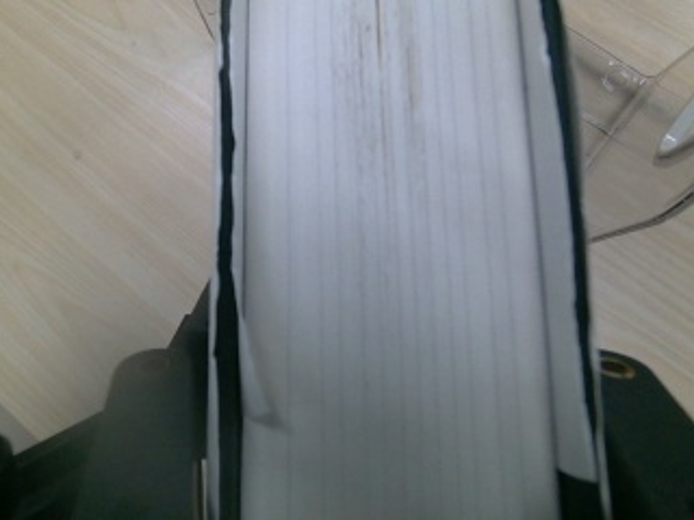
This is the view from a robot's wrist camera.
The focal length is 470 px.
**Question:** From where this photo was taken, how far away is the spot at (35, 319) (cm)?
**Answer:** 28.6 cm

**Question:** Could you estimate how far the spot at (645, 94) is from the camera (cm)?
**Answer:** 29.8 cm

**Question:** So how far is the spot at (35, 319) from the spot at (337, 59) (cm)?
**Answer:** 30.1 cm

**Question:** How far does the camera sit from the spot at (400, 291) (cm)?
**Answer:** 6.7 cm

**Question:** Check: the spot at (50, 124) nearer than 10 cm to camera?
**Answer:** No

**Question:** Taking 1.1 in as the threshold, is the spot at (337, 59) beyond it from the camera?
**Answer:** Yes

